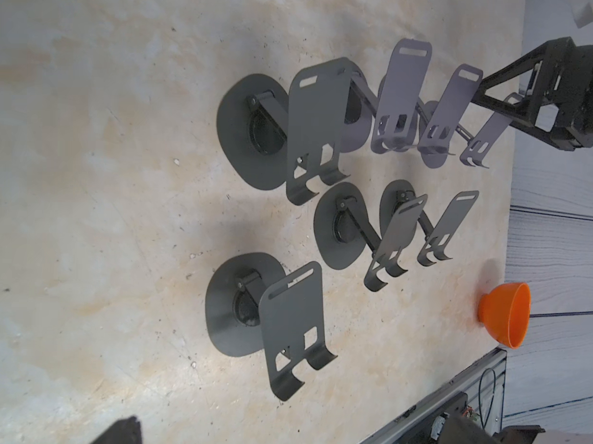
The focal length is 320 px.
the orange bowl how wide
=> 3.7 inches
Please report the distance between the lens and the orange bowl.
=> 21.5 inches
